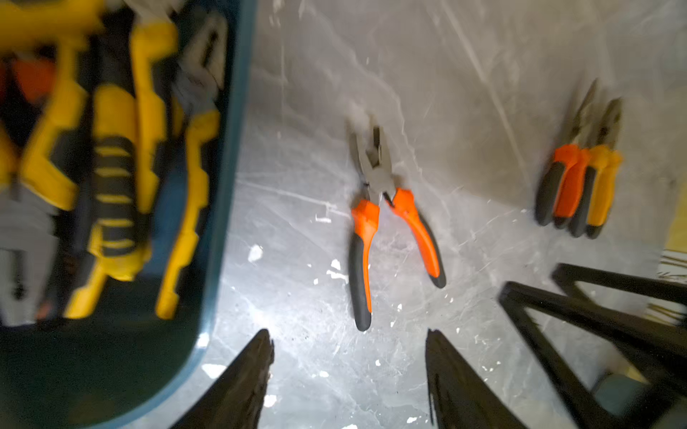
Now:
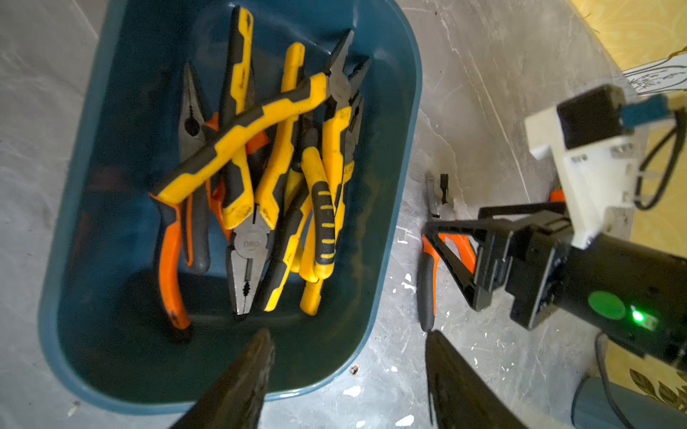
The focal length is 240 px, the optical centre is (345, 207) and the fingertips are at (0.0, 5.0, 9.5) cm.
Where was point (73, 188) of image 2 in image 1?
out of view
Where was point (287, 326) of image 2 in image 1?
[135, 331]
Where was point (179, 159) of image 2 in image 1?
out of view
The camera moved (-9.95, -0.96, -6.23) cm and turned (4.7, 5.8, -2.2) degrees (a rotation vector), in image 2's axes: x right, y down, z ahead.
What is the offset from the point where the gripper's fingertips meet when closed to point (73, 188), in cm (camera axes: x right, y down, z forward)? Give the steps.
In image 1: out of view, so can't triangulate
Estimated depth ≈ 9.7 cm
Right of the camera = (x - centre x) * depth / focal length = (73 - 345) * 9.7 / 240 = -11.0 cm
Down from the camera = (y - centre y) * depth / focal length = (188 - 207) * 9.7 / 240 = -0.8 cm
From the fingertips = (right, down, depth) - fingertips = (-11.0, -0.8, 9.7) - (0.0, 5.0, 9.5) = (-11.0, -5.8, 0.2) cm
Between the fingers? no
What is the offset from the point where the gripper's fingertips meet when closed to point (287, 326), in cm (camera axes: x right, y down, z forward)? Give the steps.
In image 1: (135, 331)
Lens distortion: small
Without the rotation = (135, 331) rotated by (-4.7, -5.8, 2.2) degrees = (69, 362)
Parallax in x = 69 - 287 = -218 px
Pixels from centre = 69 - 345 = -276 px
Depth = (focal length * move right - pixels from centre * move ahead) / parallax = (240 * (-9.95) - (-276) * (-6.23)) / (-218) = (-2388 - 1719.48) / (-218) = -4107.48 / (-218) = 18.8 cm
Right of the camera ≈ -4.6 cm
Down from the camera ≈ 8.8 cm
From the fingertips = (right, down, depth) - fingertips = (-4.6, 8.8, 18.8) - (0.0, 5.0, 9.5) = (-4.6, 3.8, 9.3) cm
Between the fingers? no
